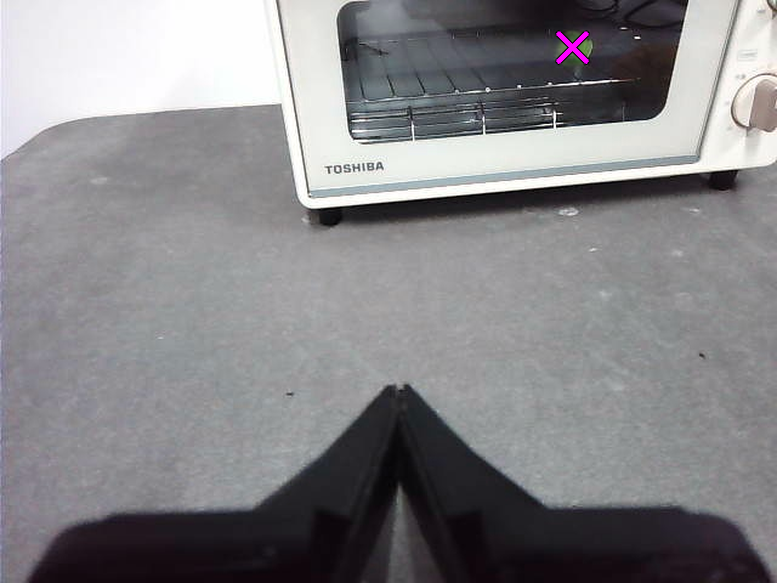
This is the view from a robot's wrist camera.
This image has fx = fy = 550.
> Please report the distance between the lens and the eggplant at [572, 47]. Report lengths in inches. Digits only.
14.4
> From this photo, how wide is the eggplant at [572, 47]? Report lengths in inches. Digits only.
0.9
